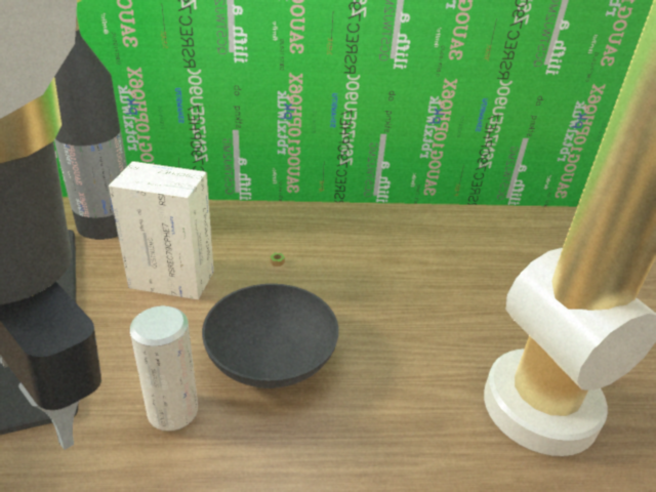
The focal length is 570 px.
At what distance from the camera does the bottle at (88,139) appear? 763 mm
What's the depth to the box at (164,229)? 702 mm
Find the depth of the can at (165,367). 538 mm
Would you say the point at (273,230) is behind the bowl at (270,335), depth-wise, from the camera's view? yes
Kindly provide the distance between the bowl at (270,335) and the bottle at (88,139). 358 mm
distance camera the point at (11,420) 583 mm
